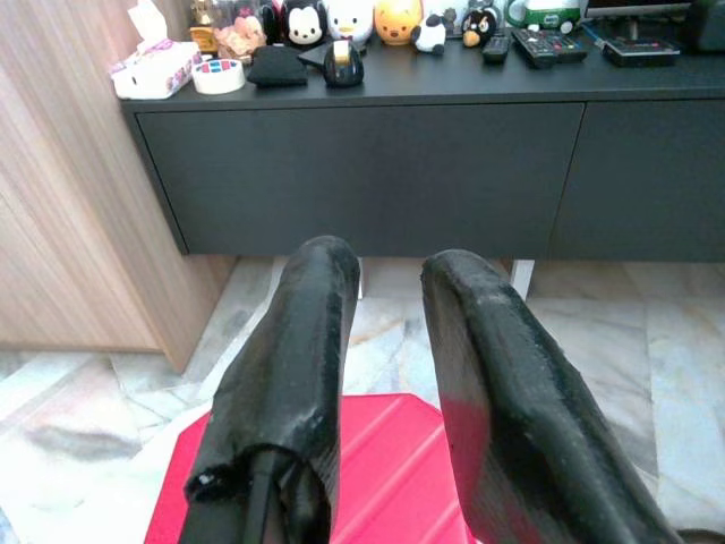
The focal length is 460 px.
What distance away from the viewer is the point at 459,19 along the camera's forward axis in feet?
3.332

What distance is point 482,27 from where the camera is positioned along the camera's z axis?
0.937m

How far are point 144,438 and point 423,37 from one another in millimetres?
993

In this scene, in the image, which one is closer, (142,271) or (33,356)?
(142,271)

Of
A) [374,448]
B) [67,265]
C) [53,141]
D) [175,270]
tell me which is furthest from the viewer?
[175,270]

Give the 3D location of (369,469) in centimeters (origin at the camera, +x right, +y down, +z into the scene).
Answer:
(0.9, 18.1, 40.1)

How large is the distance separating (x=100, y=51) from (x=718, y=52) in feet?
3.568

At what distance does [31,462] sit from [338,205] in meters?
0.801

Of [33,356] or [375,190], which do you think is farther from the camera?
[33,356]

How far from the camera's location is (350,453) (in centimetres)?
41.3

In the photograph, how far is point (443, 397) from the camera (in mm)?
89

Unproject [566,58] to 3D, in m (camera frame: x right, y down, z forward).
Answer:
(0.380, -0.375, 0.833)

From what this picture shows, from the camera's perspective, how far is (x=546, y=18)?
0.974 m

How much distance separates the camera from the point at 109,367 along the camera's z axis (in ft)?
3.579

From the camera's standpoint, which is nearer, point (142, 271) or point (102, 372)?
point (142, 271)

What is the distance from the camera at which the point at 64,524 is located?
0.823m

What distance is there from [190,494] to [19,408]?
1238 mm

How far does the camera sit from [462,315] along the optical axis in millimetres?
72

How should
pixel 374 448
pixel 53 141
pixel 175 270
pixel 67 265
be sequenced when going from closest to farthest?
pixel 374 448, pixel 53 141, pixel 67 265, pixel 175 270

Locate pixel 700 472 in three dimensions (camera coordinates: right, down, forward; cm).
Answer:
(61.4, 37.6, 81.6)

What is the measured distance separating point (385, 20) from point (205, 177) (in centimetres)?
50.1

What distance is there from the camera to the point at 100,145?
0.784 metres

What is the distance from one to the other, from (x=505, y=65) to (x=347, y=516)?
79.2cm
